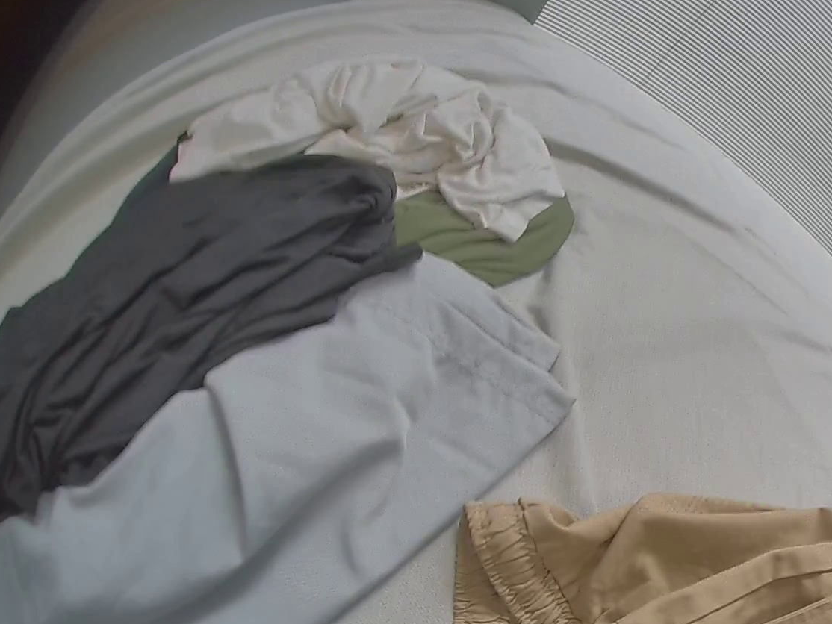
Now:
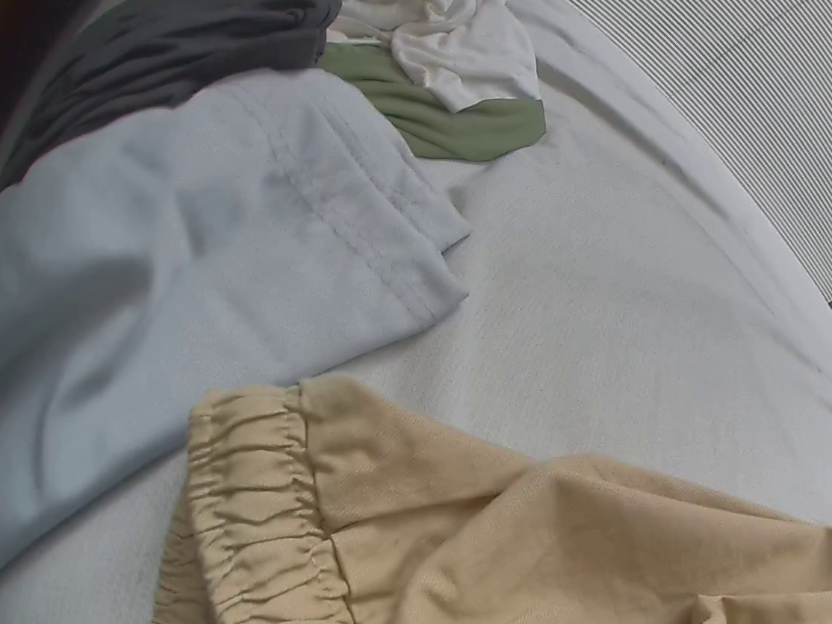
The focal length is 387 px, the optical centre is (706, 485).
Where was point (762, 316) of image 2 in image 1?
[776, 319]
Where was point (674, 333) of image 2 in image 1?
[705, 368]
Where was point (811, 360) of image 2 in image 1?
[826, 344]
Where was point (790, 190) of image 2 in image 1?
[793, 164]
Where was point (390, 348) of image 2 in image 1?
[539, 443]
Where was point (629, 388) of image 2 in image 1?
[680, 425]
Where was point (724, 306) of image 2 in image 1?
[741, 325]
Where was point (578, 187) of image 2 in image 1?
[612, 263]
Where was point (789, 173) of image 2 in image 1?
[789, 148]
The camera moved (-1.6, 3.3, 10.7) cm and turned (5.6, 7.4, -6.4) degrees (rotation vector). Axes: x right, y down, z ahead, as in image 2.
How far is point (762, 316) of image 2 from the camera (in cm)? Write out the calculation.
Match in image 1: (776, 319)
Lens distortion: too large to triangulate
Estimated depth ≈ 46.2 cm
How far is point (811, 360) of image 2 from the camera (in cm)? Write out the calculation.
Match in image 1: (826, 344)
Lens distortion: too large to triangulate
Estimated depth ≈ 58.7 cm
